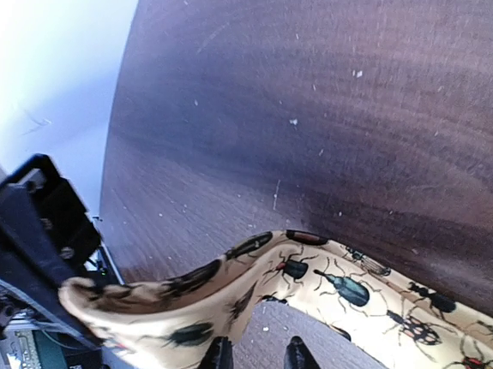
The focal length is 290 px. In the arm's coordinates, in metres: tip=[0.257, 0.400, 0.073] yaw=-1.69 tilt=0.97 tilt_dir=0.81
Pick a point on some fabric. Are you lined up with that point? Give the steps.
Fabric: at (453, 353)
Spot straight below the gripper: (341, 314)
Gap right in the image: about 0.055 m
Gap up in the image: about -0.011 m
Image right, in the arm's axes = (cos(yaw), sin(yaw)) = (cos(-1.69), sin(-1.69)) = (-0.119, -0.993)
Image up, in the arm's axes = (-sin(yaw), cos(yaw)) = (0.993, -0.119)
Move = gap right * image right + gap up * image up = 0.055 * (-0.119, -0.993) + (-0.011) * (0.993, -0.119) = (-0.017, -0.053) m
New position = tip + move = (0.257, 0.400) + (-0.017, -0.053) = (0.240, 0.347) m
Distance to move = sqrt((-0.017)^2 + (-0.053)^2) = 0.056 m
Lined up (within 0.02 m)? 0.056 >= 0.02, so no
